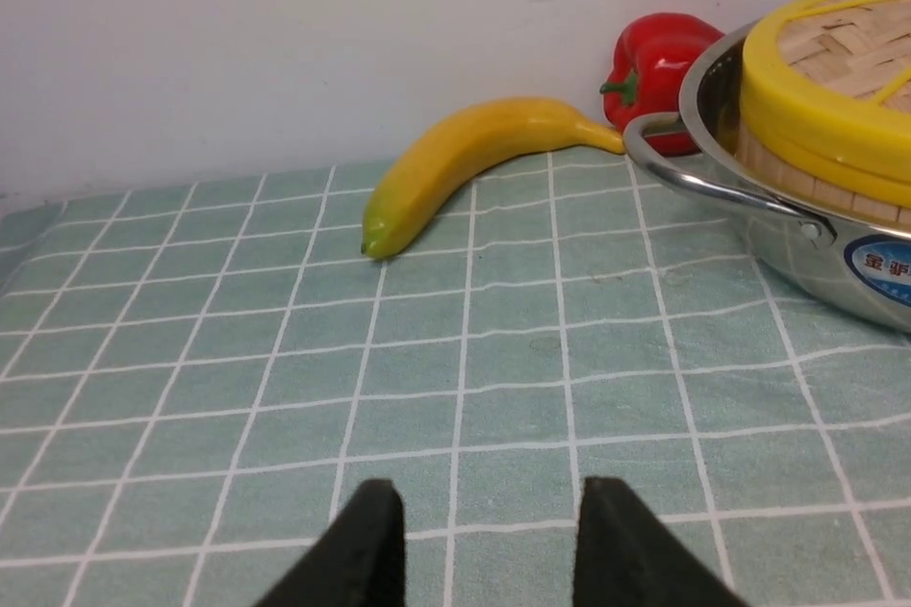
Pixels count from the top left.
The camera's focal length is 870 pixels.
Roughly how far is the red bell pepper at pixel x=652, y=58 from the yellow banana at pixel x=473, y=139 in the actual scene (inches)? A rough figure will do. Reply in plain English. That's roughly 4 inches.
